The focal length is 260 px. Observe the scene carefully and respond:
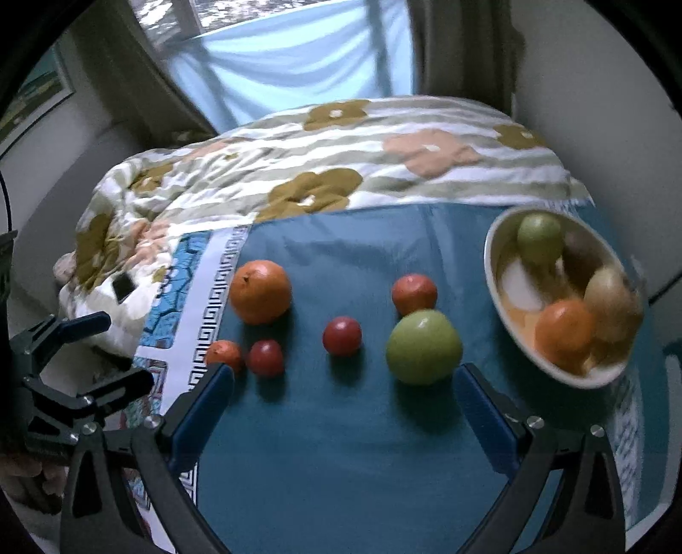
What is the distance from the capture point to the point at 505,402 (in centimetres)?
7.3

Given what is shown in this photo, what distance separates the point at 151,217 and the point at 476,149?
1161 mm

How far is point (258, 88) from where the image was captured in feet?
3.502

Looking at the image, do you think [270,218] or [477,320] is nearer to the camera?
[477,320]

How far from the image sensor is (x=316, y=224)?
30.4cm

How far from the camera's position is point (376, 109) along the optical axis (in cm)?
84.3

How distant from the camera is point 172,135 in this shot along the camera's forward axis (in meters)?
1.144

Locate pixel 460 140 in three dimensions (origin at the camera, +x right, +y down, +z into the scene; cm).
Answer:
(38.1, -48.2, 67.4)

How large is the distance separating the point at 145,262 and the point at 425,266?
0.818 m

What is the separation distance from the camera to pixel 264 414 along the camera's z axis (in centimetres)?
19.7

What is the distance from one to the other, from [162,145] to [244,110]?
581 millimetres

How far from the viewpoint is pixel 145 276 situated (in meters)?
0.615

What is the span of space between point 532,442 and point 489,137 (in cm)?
95.8

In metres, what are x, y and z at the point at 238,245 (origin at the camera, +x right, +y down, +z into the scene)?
(-0.130, -0.058, 0.310)

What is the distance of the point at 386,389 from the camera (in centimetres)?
19.3

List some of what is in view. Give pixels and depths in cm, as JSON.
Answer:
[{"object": "green apple", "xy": [424, 347], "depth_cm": 15.9}, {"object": "white bowl", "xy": [490, 273], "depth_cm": 18.9}, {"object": "teal cloth", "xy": [341, 448], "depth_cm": 17.3}, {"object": "red-orange fruit", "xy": [414, 294], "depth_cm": 19.9}]

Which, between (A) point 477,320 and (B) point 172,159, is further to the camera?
(B) point 172,159

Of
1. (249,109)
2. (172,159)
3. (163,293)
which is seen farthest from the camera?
(249,109)
